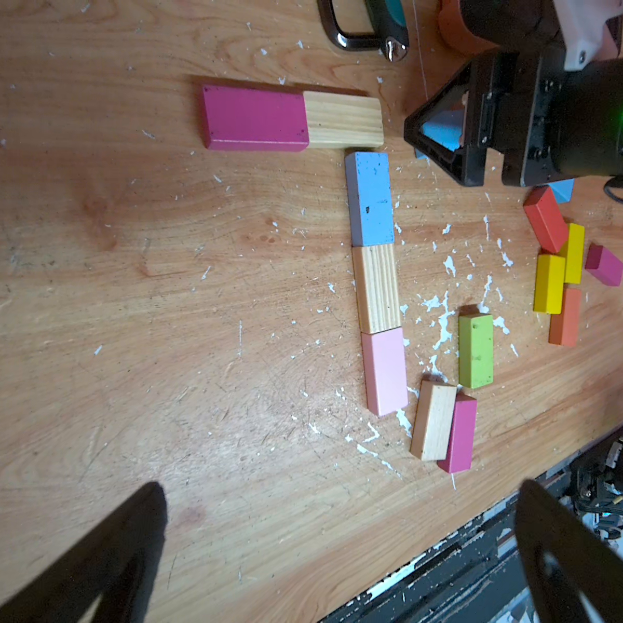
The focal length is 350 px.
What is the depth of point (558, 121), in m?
0.20
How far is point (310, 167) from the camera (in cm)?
23.7
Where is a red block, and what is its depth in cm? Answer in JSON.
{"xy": [544, 215], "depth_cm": 34.9}
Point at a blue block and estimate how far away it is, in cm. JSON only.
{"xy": [367, 165], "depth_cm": 24.3}
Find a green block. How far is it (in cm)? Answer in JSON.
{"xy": [475, 325], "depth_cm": 31.0}
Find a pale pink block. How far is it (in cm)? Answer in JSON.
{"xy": [381, 344], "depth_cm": 26.0}
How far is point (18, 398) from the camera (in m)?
0.17
